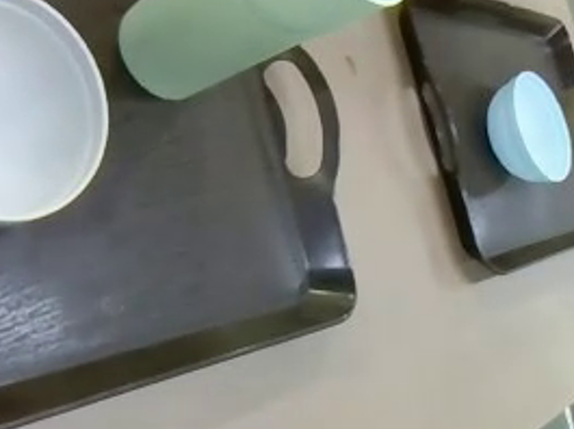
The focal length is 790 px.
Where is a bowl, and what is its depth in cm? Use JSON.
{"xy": [527, 128], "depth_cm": 80.7}
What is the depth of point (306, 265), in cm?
57.7
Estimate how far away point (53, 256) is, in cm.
39.5
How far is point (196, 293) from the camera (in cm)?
48.2
